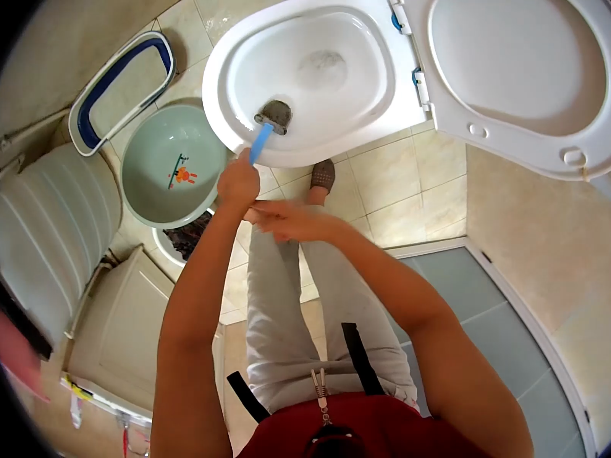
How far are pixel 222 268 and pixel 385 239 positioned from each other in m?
0.994

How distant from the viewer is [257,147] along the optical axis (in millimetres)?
467

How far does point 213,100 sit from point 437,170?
1.010 metres

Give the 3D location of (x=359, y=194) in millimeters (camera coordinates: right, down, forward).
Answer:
(237, -154, 1012)

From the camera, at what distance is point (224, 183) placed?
376 mm

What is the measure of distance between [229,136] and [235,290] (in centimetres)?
102.2

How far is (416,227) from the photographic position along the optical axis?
114.7 cm

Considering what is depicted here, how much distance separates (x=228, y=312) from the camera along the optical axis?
134.3 centimetres

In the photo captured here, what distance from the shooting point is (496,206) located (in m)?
0.863

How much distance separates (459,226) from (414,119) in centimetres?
105.4

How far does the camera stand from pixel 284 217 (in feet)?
1.187

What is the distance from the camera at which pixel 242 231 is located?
1.055m

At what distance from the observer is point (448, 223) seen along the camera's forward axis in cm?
115.6

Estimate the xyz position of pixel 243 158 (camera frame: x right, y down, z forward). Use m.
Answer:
(-0.115, -0.127, 0.405)

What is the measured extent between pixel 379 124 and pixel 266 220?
315 mm

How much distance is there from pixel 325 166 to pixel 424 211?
0.593m

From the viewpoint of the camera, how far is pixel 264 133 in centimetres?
47.4

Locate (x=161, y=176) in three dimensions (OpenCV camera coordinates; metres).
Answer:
(-0.561, -0.189, 0.765)
